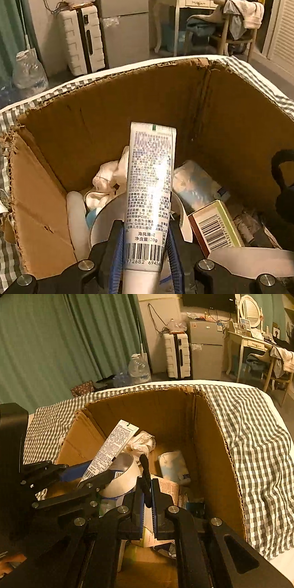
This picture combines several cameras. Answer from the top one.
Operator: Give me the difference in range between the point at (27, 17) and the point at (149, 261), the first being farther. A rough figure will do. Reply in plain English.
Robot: The point at (27, 17) is farther by 121 cm.
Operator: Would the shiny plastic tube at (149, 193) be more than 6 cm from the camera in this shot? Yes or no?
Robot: Yes.
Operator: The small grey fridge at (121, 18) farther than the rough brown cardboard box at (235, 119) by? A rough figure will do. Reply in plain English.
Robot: 116 cm, approximately.
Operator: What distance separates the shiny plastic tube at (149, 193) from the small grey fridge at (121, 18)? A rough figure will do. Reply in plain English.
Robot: Just about 165 cm.
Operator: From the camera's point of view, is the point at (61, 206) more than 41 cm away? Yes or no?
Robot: No.
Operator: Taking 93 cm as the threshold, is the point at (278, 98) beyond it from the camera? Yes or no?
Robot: No.
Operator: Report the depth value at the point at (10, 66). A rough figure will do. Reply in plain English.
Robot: Approximately 154 cm.
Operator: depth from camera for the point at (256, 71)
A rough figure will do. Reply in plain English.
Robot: The depth is 50 cm.
